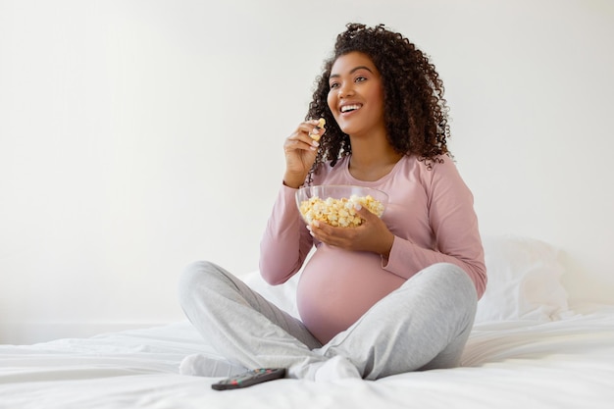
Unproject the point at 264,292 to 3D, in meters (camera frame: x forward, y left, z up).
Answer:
(2.05, 0.13, -0.27)

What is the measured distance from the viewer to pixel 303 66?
99.0 inches

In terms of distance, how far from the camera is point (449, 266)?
114 centimetres

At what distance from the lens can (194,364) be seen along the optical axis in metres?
1.13

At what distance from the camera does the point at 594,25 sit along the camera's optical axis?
2.36 meters

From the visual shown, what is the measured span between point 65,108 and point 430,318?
195cm

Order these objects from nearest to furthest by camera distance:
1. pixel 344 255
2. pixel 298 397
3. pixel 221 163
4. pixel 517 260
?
pixel 298 397, pixel 344 255, pixel 517 260, pixel 221 163

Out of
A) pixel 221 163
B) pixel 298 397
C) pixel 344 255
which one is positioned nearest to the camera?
pixel 298 397

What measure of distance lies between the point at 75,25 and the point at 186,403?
2114mm

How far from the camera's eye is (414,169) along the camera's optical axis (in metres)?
1.57

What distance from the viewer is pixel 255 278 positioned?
2115 millimetres

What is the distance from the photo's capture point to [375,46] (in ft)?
5.50

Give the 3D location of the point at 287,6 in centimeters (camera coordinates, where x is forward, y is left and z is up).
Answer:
(253, 7, 75)

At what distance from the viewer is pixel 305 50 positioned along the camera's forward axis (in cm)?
252

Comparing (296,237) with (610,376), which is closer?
(610,376)

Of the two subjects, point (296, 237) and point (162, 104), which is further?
point (162, 104)

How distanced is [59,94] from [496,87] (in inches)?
64.4

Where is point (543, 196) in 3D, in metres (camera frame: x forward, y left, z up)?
(2.34, -0.83, 0.03)

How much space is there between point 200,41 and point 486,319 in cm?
145

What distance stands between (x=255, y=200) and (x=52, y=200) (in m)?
0.77

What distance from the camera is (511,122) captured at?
237cm

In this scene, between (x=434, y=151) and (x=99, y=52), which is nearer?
(x=434, y=151)

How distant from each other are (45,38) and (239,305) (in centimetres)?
182
